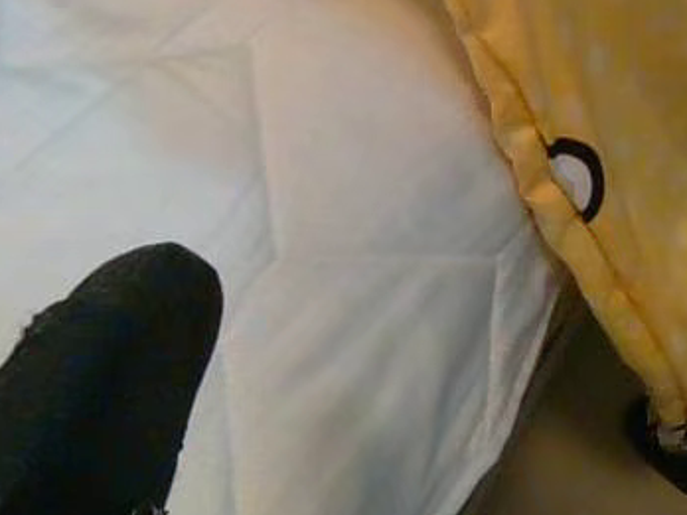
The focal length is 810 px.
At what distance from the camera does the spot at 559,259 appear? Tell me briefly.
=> Approximately 333 millimeters.
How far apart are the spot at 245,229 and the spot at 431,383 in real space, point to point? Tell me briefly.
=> Close to 89 millimeters.
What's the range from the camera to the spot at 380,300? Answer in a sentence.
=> The camera is 284 millimeters from the spot at 380,300.
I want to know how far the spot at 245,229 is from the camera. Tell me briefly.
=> Around 277 millimeters.
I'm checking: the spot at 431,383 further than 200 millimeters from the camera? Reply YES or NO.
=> YES
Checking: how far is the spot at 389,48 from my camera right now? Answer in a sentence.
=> I'd estimate 301 millimeters.
